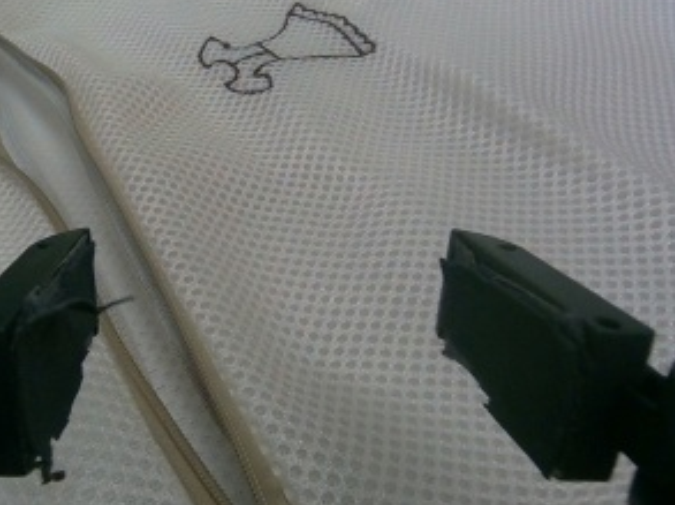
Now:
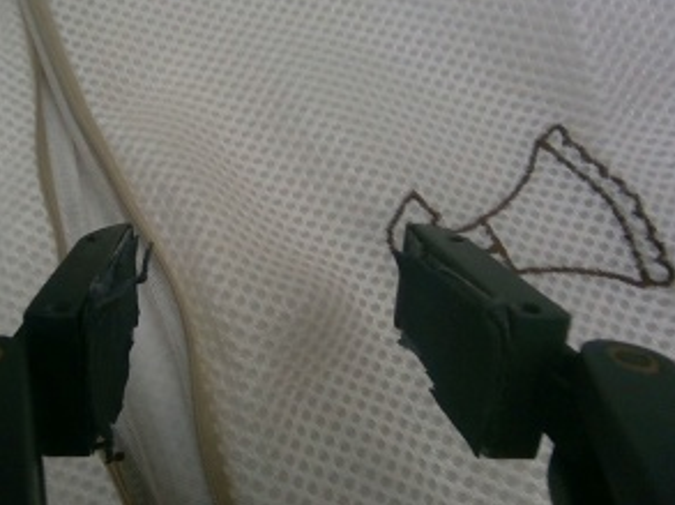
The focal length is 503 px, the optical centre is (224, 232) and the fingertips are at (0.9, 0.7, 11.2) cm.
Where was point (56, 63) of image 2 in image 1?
out of view
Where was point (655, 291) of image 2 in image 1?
[367, 57]
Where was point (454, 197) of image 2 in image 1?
[238, 37]
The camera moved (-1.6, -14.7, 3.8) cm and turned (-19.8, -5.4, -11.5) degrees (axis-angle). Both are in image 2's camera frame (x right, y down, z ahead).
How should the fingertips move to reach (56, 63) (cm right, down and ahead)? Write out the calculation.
In image 1: out of view, so can't triangulate
Depth by eye ~ 15.8 cm
Right of the camera = (x - centre x) * depth / focal length = (56 - 224) * 15.8 / 503 = -5.3 cm
Down from the camera = (y - centre y) * depth / focal length = (63 - 232) * 15.8 / 503 = -5.3 cm
From the fingertips = (right, down, depth) - fingertips = (-5.3, -5.3, 15.8) - (0.9, 0.7, 11.2) = (-6.2, -6.0, 4.6) cm
Between the fingers? no
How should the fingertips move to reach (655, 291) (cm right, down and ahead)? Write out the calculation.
In image 1: (367, 57)
Lens distortion: small
With the camera's turn undone = (367, 57) rotated by (19.8, 5.4, 11.5) degrees = (517, -137)
Shift in y = -137 - 291 = -428 px
Pixels from centre = -137 - 232 = -369 px
Depth = (focal length * move down - pixels from centre * move ahead) / shift = (503 * (-14.7) - (-369) * 3.8) / (-428) = (-7394.1 - (-1402.2)) / (-428) = -5991.9 / (-428) = 14.0 cm
Right of the camera = (x - centre x) * depth / focal length = (655 - 224) * 14.0 / 503 = 12.0 cm
Down from the camera = (y - centre y) * depth / focal length = (291 - 232) * 14.0 / 503 = 1.6 cm
From the fingertips = (right, down, depth) - fingertips = (12.0, 1.6, 14.0) - (0.9, 0.7, 11.2) = (11.1, 0.9, 2.8) cm
Between the fingers? no
